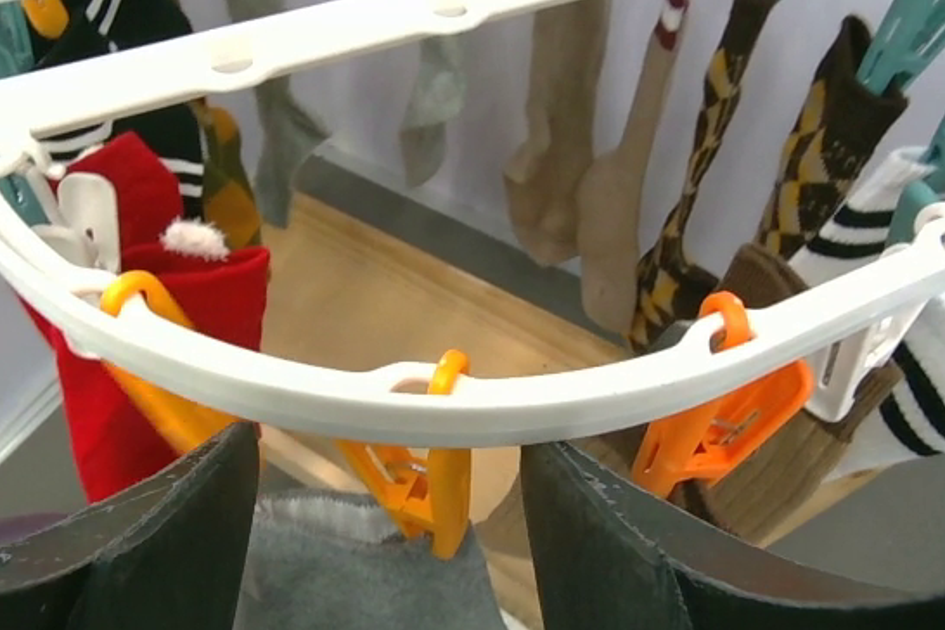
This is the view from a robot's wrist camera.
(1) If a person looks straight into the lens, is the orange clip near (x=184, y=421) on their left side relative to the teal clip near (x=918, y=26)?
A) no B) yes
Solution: A)
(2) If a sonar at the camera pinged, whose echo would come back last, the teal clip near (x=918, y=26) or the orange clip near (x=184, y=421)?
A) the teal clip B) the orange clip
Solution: A)
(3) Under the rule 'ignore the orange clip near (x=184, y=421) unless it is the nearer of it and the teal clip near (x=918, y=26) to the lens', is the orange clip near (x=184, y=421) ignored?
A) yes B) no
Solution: B)
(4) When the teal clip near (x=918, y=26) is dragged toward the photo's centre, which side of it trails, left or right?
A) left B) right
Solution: B)
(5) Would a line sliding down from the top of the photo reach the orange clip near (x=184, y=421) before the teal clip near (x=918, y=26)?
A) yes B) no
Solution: B)
